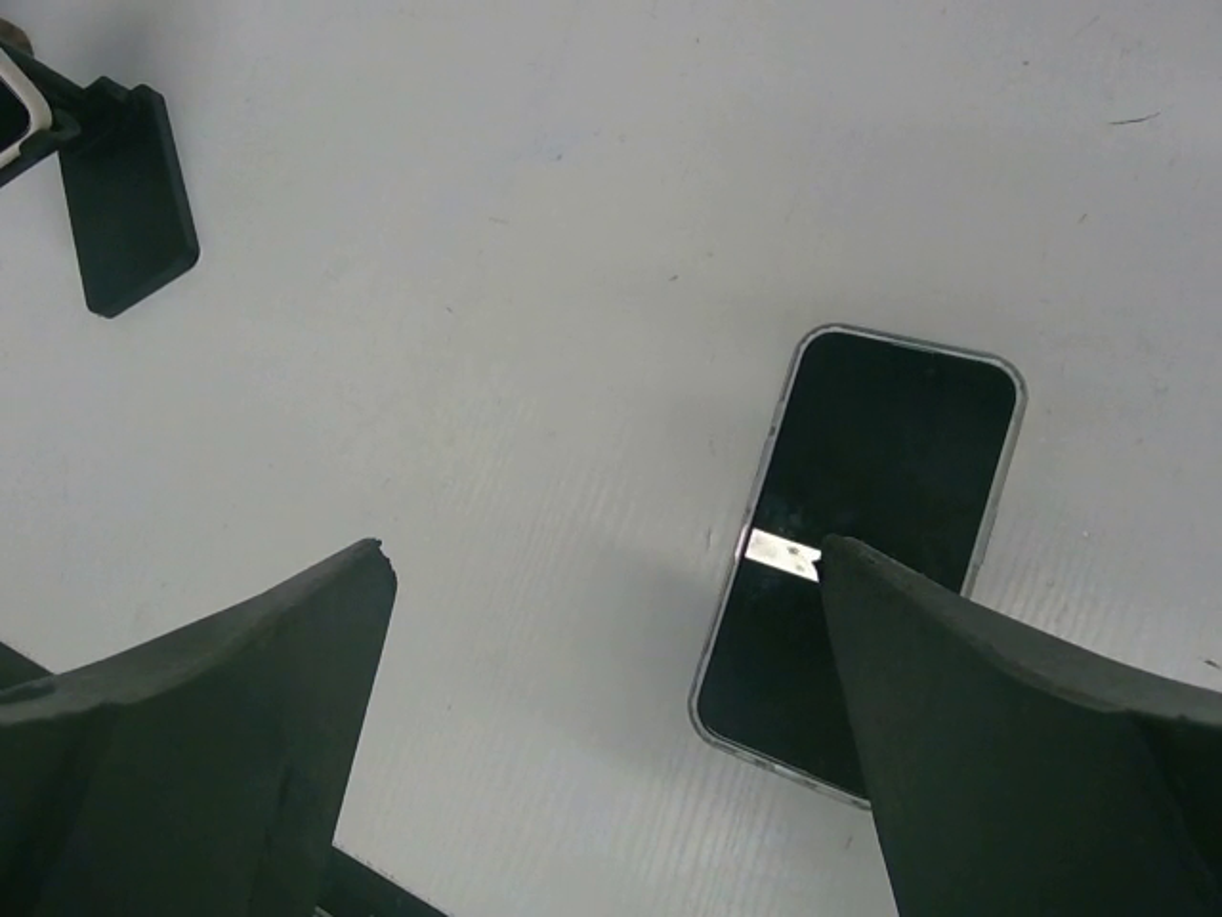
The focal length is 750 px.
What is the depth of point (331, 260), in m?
0.345
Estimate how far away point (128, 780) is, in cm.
6.9
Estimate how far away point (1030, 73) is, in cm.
25.7
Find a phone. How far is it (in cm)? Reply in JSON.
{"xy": [892, 434], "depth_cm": 24.5}
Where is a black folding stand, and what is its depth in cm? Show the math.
Pixel: (111, 138)
Opposite edges: (68, 80), (121, 309)
Size in the image = sqrt((121 - 68)**2 + (309 - 80)**2) = 235 px
Real size ~ 11.6 cm
Depth = focal length * real size / size in the image = 750 * 11.6 / 235 = 37.0 cm
